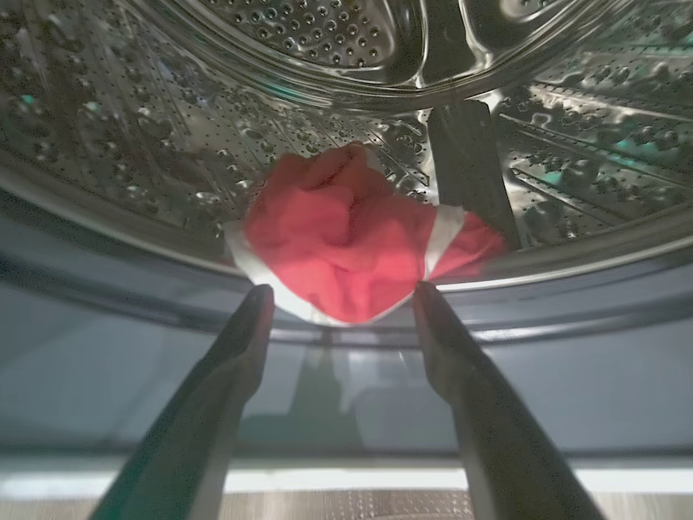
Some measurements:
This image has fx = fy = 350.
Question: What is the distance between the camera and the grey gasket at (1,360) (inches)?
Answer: 5.2 inches

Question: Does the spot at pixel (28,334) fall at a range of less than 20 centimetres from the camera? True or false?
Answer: true

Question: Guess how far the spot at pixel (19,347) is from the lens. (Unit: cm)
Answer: 13.7 centimetres

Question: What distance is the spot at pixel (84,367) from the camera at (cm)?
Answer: 14.8 centimetres

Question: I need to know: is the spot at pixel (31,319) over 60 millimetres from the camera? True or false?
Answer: true

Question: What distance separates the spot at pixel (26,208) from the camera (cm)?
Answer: 16.0 centimetres

